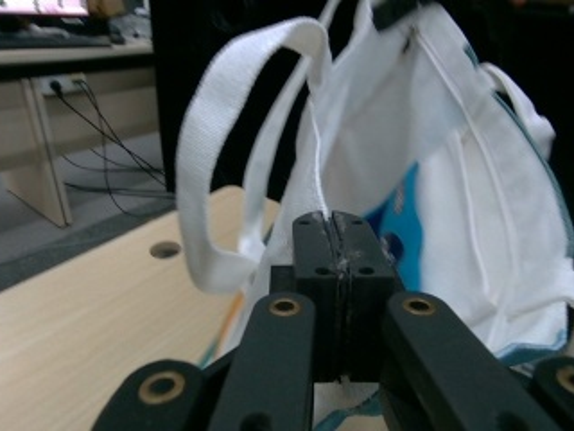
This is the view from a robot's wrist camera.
### Distance between the spot at pixel (8, 133) and the spot at pixel (42, 121) please
Use centimeters. Answer in a sentence.
A straight line from the spot at pixel (8, 133) to the spot at pixel (42, 121) would be 11 cm long.

### What's the z-distance of the spot at pixel (43, 325) from the camera (centimeters)? Tell me briefly.
The depth of the spot at pixel (43, 325) is 47 cm.

### How far does the camera sit from the spot at pixel (42, 121) (centimeters)? Answer in a sentence.
From the look of it, the spot at pixel (42, 121) is 135 cm from the camera.

### I want the depth gap: how far behind the spot at pixel (313, 361) is the spot at pixel (8, 133) (centimeters)? Answer in a sentence.
The camera's distance to the spot at pixel (8, 133) is greater than its distance to the spot at pixel (313, 361) by 124 cm.

### How far off is the spot at pixel (128, 211) from whoever took this picture (centimeters)? Answer in a sentence.
The camera is separated from the spot at pixel (128, 211) by 177 cm.

### distance from camera to the spot at pixel (43, 223) (centimeters)? Answer in a sentence.
Along the camera's viewing axis, the spot at pixel (43, 223) is 169 cm out.

### Based on this photo, what's the distance between the spot at pixel (313, 361) and the spot at pixel (43, 223) (centimeters)? Answer in a sentence.
The actual distance between the spot at pixel (313, 361) and the spot at pixel (43, 223) is close to 194 cm.

### How far is the spot at pixel (208, 22) from where the picture was taken (centimeters)? Answer in a sentence.
The spot at pixel (208, 22) has a depth from the camera of 117 cm.

